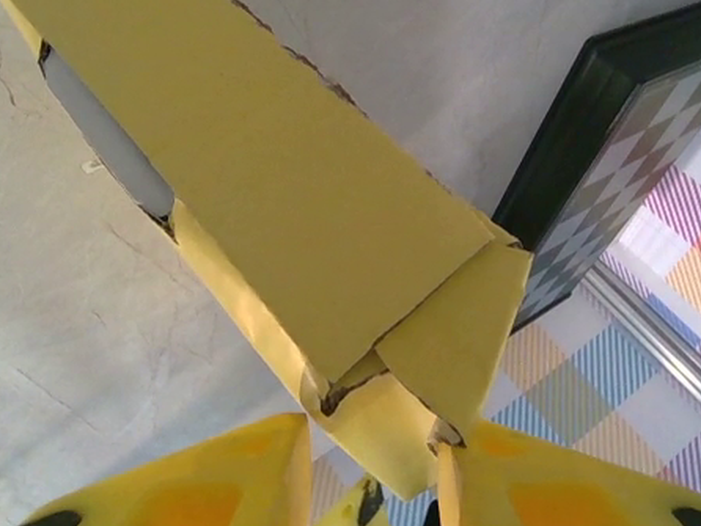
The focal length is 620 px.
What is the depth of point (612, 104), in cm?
36.0
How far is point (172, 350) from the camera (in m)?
0.324
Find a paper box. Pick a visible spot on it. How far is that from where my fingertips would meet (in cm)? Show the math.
Where the fingertips would meet: pixel (372, 445), depth ≈ 9.3 cm
Paper box: pixel (367, 281), depth ≈ 8.9 cm
Ahead = object depth - fingertip depth = 8.9 - 9.3 = -0.4 cm
Right of the fingertips ≈ -0.1 cm
Down from the fingertips ≈ -2.5 cm
Straight-line distance = √(ahead² + right² + down²) = √((-0.4)² + (-0.1)² + (-2.5)²) = 2.5 cm
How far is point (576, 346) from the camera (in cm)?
87.8
